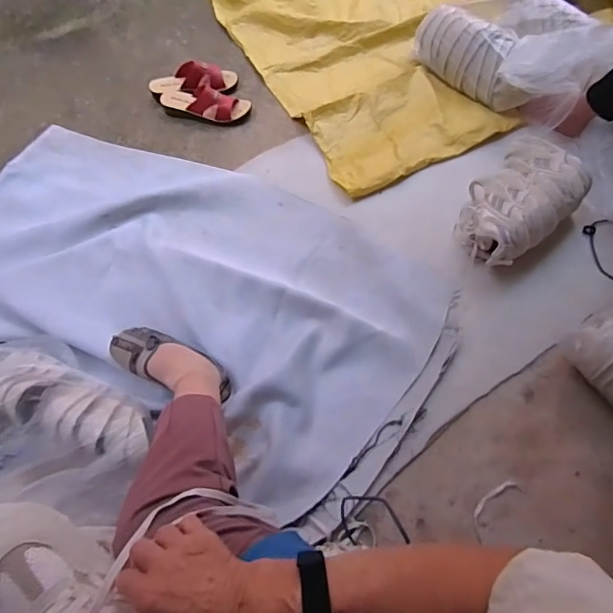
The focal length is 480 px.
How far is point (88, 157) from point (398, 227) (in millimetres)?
749

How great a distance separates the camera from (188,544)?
431 mm

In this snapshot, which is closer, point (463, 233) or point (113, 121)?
point (463, 233)

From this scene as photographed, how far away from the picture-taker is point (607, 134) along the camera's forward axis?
115.7 centimetres

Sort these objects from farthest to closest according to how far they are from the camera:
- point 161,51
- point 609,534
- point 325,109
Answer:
point 161,51 > point 325,109 > point 609,534

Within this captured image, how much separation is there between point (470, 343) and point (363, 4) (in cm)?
119.9

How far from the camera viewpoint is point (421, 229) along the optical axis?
1100 mm

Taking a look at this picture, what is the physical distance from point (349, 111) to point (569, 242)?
648 mm

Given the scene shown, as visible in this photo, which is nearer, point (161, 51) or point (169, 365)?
point (169, 365)

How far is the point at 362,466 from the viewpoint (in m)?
0.878

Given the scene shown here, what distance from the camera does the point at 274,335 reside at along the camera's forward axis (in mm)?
978

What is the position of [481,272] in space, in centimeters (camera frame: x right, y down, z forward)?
(39.5, -7.7, 105.7)

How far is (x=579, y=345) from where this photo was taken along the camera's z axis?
0.890 m

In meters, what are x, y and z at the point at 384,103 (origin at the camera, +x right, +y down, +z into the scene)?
(0.213, -0.550, 1.266)

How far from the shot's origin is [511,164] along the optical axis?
110.8cm

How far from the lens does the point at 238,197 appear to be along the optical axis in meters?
1.152

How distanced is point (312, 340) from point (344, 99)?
2.269 ft

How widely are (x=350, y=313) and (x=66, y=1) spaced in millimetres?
1420

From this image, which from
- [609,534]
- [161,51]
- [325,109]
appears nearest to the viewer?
[609,534]

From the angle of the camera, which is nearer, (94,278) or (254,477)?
(254,477)

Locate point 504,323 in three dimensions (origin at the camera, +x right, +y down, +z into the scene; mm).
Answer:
(430, 36, 1016)

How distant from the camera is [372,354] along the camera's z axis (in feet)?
3.093

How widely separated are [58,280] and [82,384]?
302mm
